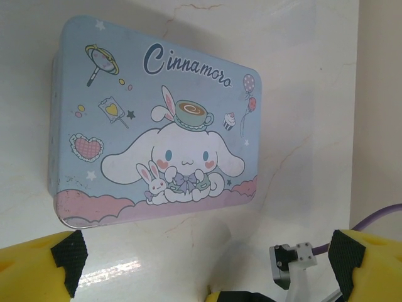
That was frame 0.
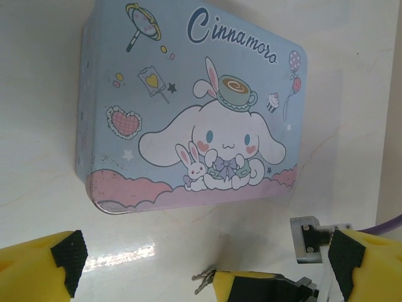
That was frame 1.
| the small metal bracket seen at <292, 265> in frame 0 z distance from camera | 10.6 inches |
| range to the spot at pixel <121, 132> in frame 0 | 6.4 inches |
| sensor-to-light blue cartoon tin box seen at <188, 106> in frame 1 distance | 6.0 inches |
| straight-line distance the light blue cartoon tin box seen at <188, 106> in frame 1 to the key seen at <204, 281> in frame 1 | 8.2 inches |
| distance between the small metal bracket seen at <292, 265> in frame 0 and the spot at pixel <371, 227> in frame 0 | 17.1 inches |
